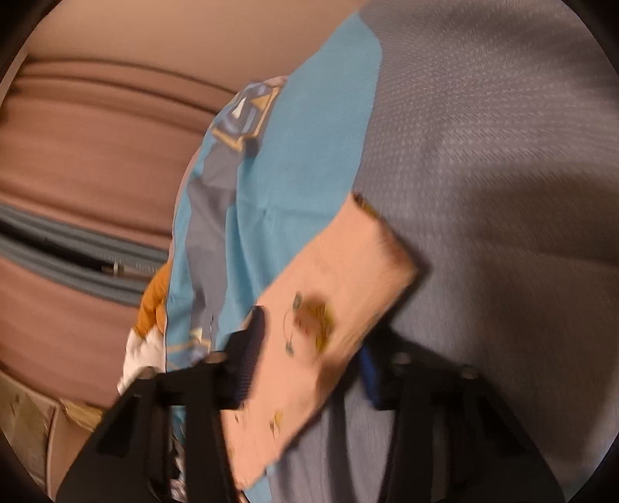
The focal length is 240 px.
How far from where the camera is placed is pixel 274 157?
0.784 feet

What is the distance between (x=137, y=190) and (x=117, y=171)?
0.164 metres

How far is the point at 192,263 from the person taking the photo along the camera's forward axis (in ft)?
1.414

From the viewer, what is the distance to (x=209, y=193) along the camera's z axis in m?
0.375

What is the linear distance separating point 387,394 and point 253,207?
24.0cm

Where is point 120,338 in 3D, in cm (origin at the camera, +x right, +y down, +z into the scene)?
(-117.1, 51.9, 104.8)

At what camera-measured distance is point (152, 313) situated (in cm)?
63.4

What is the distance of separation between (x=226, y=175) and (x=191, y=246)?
158 mm

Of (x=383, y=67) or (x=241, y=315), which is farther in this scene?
(x=241, y=315)

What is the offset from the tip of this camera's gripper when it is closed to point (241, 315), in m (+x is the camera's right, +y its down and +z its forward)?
(-0.073, 0.028, 0.107)

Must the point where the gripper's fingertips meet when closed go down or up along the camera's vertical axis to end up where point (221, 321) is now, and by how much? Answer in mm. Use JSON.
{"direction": "down", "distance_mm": 56}

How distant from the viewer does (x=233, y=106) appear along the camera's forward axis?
38.6 centimetres

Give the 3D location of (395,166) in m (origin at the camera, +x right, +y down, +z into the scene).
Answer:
(0.038, -0.039, 0.097)

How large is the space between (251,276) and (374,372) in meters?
0.178

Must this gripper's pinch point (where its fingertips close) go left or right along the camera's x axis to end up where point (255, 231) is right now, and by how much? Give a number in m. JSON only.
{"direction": "left", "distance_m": 0.057}

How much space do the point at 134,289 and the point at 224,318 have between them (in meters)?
1.160

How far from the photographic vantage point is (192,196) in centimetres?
39.8

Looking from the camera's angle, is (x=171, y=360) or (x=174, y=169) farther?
(x=174, y=169)

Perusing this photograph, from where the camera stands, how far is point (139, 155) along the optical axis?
2.933 ft

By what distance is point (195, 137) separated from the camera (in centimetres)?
102.1

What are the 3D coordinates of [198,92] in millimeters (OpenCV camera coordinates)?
(-580, -838, 927)

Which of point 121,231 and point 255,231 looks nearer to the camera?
point 255,231

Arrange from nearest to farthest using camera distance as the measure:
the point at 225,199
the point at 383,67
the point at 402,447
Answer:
the point at 402,447
the point at 383,67
the point at 225,199

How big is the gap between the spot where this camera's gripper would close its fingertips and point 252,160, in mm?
267

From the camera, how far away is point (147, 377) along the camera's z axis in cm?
6.1

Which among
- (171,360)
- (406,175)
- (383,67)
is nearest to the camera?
(406,175)

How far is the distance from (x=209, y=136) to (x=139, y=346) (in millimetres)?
667
